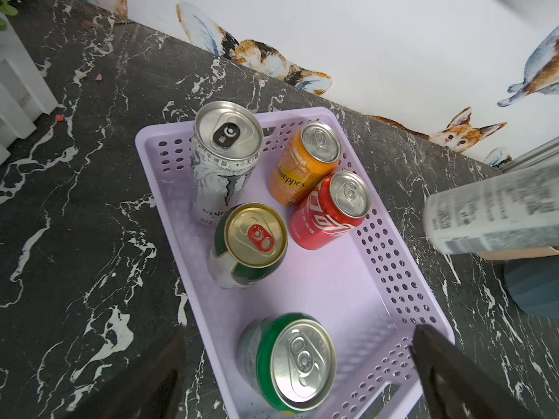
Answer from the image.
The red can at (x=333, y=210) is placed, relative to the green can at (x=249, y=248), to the right in this shot.
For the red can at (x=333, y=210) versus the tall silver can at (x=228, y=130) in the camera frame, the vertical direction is down.
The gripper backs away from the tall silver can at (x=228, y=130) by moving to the right.
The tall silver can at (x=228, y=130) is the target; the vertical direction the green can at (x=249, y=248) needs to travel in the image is up.
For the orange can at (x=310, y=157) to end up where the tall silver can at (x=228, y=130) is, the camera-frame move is 6.8 cm left, 0.8 cm up and 7.2 cm back.
